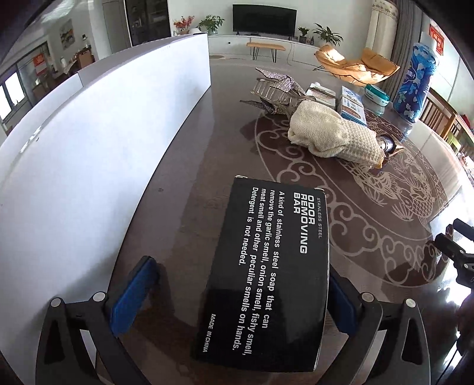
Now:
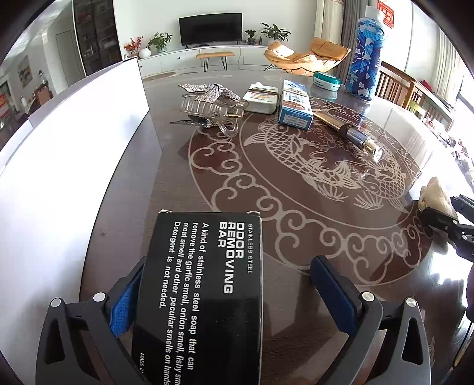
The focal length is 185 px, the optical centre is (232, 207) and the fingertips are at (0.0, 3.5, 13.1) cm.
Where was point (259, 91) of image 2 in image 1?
[319, 91]
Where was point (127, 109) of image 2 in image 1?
[192, 81]
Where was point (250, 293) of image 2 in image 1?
[323, 256]
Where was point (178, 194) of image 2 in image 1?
[245, 166]
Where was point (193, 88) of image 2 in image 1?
[270, 75]
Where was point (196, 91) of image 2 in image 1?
[272, 77]
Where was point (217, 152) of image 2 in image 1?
[282, 138]
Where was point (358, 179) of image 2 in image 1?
[396, 191]
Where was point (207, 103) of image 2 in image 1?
[280, 91]
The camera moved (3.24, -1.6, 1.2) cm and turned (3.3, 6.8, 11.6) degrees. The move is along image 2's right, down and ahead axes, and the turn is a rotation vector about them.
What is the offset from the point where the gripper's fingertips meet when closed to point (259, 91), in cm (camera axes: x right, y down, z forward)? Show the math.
In image 1: (319, 91)
Lens distortion: too large to triangulate
Depth ≈ 25.7 cm
Right of the camera ≈ 4.4 cm
Down from the camera ≈ -19.1 cm
Offset = (right, down, depth) - fingertips = (4.4, -19.1, 25.7) - (0.0, 3.5, 13.1) = (4.4, -22.6, 12.6) cm
Between the fingers? no
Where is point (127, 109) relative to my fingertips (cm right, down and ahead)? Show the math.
In image 1: (192, 81)
Lens distortion: too large to triangulate
Depth ≈ 19.3 cm
Right of the camera ≈ -14.1 cm
Down from the camera ≈ -13.1 cm
Offset = (right, down, depth) - fingertips = (-14.1, -13.1, 19.3) - (0.0, 3.5, 13.1) = (-14.1, -16.6, 6.2) cm
Between the fingers? no
